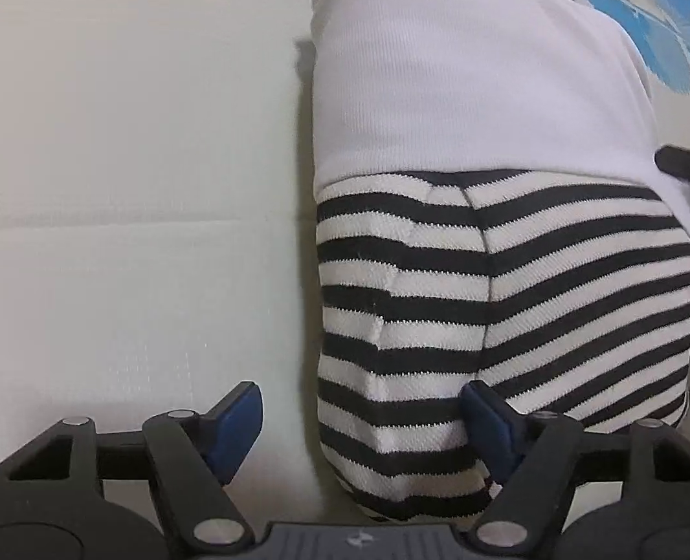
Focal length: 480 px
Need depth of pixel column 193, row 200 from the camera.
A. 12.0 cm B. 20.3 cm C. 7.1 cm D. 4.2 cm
B
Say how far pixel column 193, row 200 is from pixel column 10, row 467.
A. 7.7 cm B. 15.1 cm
B
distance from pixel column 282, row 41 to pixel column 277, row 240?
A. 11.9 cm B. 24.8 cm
A
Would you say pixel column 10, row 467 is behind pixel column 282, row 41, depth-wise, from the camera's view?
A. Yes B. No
B
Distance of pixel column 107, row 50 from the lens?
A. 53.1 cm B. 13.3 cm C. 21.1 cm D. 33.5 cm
C
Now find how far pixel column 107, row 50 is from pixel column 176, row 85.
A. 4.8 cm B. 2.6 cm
A
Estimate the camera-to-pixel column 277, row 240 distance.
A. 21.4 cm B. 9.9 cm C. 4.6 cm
A
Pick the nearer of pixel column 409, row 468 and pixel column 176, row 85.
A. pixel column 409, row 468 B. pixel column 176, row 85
A
